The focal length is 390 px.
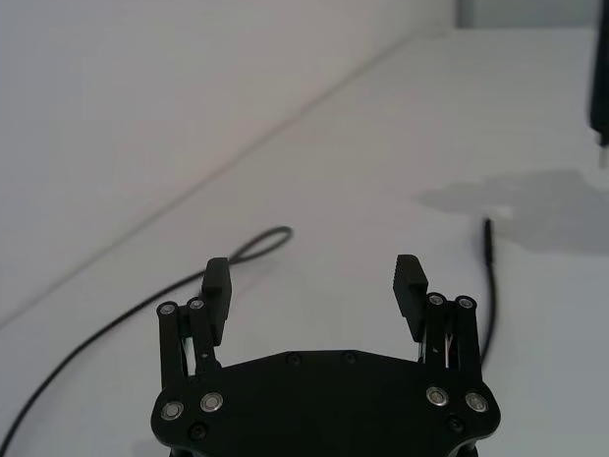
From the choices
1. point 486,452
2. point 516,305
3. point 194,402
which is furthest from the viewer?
point 516,305

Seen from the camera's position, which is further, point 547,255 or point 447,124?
point 447,124

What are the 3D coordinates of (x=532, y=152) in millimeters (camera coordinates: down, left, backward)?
(-75, -226, -383)

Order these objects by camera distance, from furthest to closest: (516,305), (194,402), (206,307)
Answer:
(516,305), (206,307), (194,402)

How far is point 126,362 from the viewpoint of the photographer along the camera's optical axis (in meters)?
0.32

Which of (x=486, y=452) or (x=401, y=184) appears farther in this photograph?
(x=401, y=184)

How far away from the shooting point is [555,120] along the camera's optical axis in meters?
0.42

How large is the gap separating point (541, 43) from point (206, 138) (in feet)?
1.88

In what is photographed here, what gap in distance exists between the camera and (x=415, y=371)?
11.1cm

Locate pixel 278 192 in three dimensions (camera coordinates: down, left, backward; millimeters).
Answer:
(-42, 31, -453)

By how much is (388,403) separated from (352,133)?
458mm

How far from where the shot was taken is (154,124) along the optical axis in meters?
0.44

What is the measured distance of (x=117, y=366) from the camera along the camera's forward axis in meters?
0.32

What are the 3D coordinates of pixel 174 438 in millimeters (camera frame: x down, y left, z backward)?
(53, 33, -96)

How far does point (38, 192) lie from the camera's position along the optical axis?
0.37m

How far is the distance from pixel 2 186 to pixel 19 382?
17.7cm

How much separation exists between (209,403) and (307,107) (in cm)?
57.7

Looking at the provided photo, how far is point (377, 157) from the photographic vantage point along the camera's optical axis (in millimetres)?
457

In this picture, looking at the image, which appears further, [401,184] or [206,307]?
[401,184]

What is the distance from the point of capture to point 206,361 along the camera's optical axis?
0.13m

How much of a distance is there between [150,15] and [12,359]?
366mm

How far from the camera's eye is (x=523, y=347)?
0.24 metres

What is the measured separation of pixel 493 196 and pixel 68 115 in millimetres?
409
